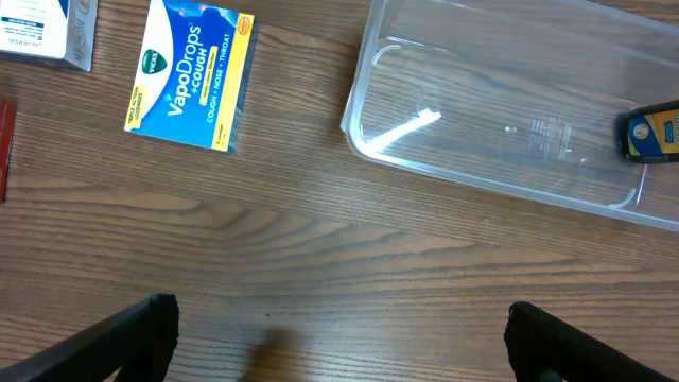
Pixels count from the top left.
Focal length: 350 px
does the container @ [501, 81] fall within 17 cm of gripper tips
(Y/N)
N
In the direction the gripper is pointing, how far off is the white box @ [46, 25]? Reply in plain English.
The axial distance from the jaws to the white box @ [46, 25] is 21 cm.
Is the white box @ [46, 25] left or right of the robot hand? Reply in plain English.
To center on the white box @ [46, 25], the arm must translate left.
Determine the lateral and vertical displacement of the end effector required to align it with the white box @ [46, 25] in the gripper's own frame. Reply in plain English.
In the tool frame, pointing the fingers straight at the white box @ [46, 25] calls for a shift of 22 cm to the left and 7 cm up.
